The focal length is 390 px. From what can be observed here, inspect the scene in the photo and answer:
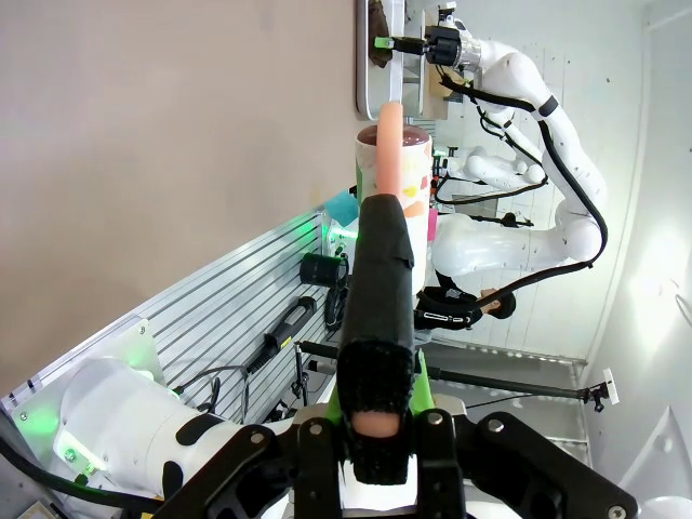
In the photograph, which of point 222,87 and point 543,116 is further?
point 543,116

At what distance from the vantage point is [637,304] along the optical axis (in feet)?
9.869

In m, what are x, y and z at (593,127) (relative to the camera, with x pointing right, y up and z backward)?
(2.357, 1.500, -3.145)

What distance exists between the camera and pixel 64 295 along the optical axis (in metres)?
0.234

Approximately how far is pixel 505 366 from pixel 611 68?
353.8 cm

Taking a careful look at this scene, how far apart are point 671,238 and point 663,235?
0.170 metres

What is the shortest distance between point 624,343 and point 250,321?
12.421 ft

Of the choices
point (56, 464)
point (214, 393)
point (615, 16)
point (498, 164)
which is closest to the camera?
point (56, 464)

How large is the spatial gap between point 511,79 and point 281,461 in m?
0.790

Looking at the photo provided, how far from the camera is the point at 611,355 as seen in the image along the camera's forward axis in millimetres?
3421

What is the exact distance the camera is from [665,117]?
248.6cm

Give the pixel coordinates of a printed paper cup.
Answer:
(416, 173)

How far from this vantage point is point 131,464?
0.330 m

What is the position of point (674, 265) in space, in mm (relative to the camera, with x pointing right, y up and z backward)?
(2580, 112, -2394)

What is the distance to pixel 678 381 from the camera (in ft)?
6.837

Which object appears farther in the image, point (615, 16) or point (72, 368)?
point (615, 16)

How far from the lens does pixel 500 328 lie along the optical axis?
4369 mm

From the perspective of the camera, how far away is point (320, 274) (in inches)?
37.65
